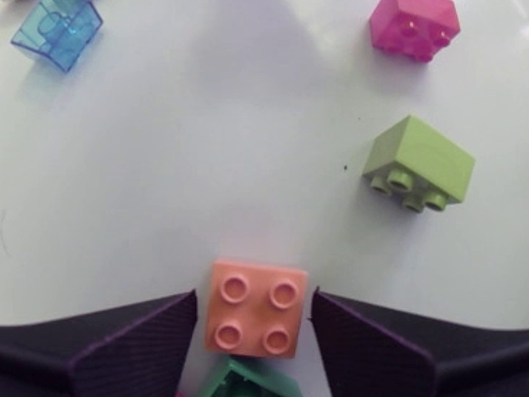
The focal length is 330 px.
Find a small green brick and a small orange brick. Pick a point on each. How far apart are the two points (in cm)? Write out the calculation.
Small green brick: pixel (417, 165), depth: about 9.5 cm
Small orange brick: pixel (255, 290), depth: about 10.2 cm
Offset across the image: about 6.6 cm
Depth offset = 10.2 - 9.5 = 0.7 cm
Total distance = sqrt(offset across the image^2 + depth offset^2) = sqrt(6.6^2 + 0.7^2) = 6.6 cm
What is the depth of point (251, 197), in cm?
12.5
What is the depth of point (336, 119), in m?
0.128
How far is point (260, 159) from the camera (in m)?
0.126
